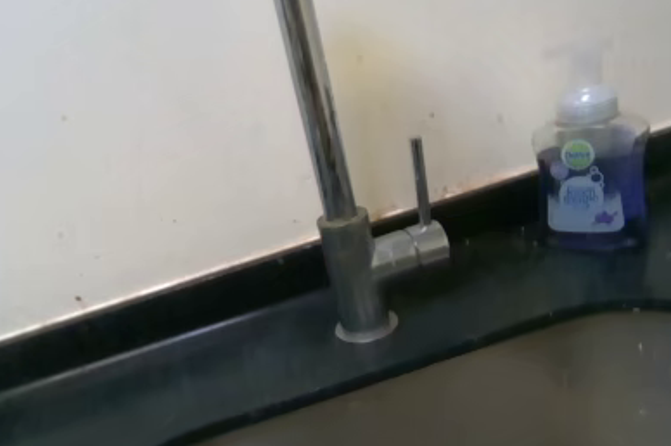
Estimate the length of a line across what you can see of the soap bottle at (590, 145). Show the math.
Actual size ≈ 14.8 cm
Endpoints: (587, 247), (594, 52)
Size in the image = √((594 - 587)² + (247 - 52)²) = 195 px
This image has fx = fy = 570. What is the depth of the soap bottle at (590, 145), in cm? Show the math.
Depth = focal length · actual size / size in the image = 570 · 14.8 / 195 = 43.3 cm
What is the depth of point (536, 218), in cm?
48.8
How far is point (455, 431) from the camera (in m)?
0.385
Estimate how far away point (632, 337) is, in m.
0.366
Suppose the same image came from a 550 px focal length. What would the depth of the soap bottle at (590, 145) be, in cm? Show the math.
Depth = focal length · actual size / size in the image = 550 · 14.8 / 195 = 41.7 cm
